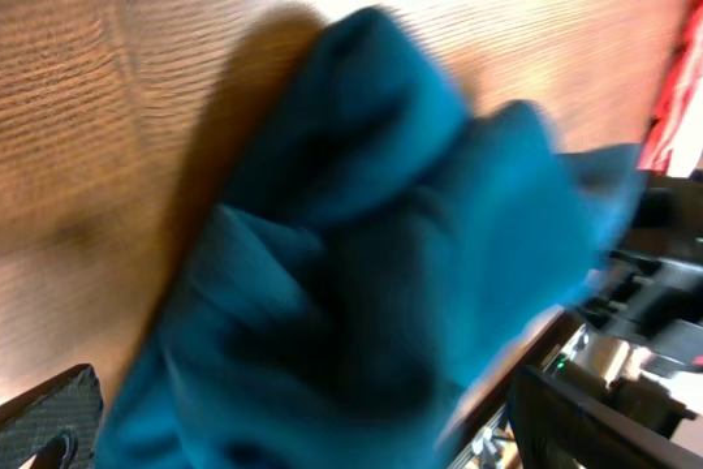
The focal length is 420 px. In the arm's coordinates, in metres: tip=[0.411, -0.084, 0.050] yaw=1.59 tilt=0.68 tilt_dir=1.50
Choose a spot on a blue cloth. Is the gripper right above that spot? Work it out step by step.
Blue cloth: pixel (406, 227)
Where the gripper would land: (242, 323)
Offset right in the image ≈ 0.047 m
Offset up in the image ≈ 0.020 m
Image right, in the arm's axes = (cos(yaw), sin(yaw)) = (cos(1.59), sin(1.59)) = (-0.019, 1.000)
Image up, in the arm's axes = (-sin(yaw), cos(yaw)) = (-1.000, -0.019)
Move = offset right × image right + offset up × image up = 0.047 × (-0.019, 1.000) + 0.020 × (-1.000, -0.019) = (-0.021, 0.047) m
New position = tip + move = (0.411, -0.084) + (-0.021, 0.047) = (0.390, -0.037) m
Length of the move = √((-0.021)² + 0.047²) = 0.051 m
Lined up (within 0.02 m)? 0.051 ≥ 0.02, so no
